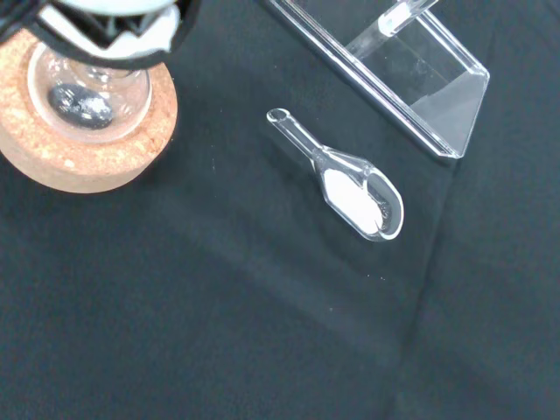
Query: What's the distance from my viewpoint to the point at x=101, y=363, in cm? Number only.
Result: 23.7
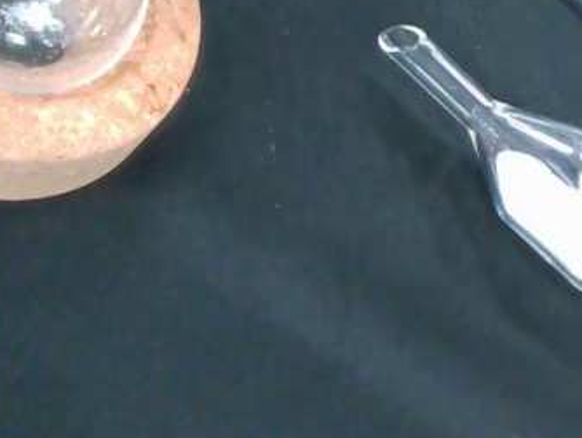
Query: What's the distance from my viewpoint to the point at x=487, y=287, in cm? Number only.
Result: 30.2
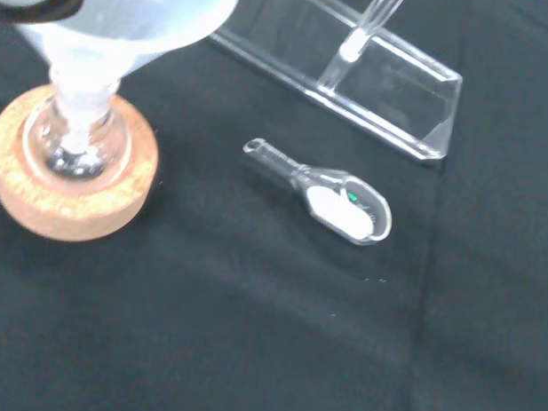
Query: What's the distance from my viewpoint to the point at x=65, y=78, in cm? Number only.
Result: 21.6
